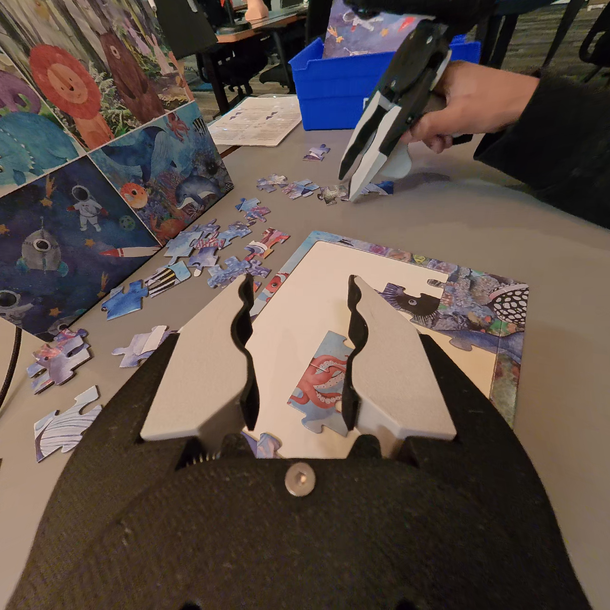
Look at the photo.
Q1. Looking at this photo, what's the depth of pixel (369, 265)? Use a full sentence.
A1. Along the camera's viewing axis, pixel (369, 265) is 10.3 inches out.

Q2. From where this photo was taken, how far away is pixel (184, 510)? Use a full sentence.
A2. Seen from the camera, pixel (184, 510) lies at a depth of 1.8 inches.

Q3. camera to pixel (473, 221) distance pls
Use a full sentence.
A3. The camera depth at pixel (473, 221) is 11.2 inches.

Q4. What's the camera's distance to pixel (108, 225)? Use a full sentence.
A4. Measured from the camera, pixel (108, 225) is 10.6 inches away.

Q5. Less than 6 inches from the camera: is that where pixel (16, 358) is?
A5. no

